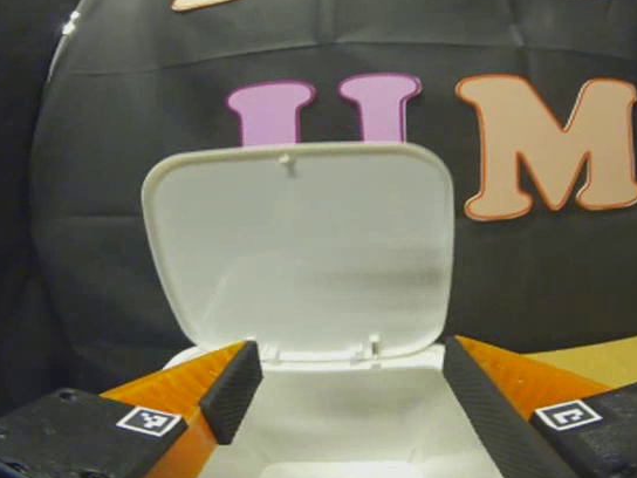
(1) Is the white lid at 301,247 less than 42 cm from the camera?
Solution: yes
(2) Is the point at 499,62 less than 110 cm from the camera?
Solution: yes
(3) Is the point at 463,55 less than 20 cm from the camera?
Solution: no
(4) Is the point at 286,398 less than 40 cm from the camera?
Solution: yes
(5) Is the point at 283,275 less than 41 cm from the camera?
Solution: yes
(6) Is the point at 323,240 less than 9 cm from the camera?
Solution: no
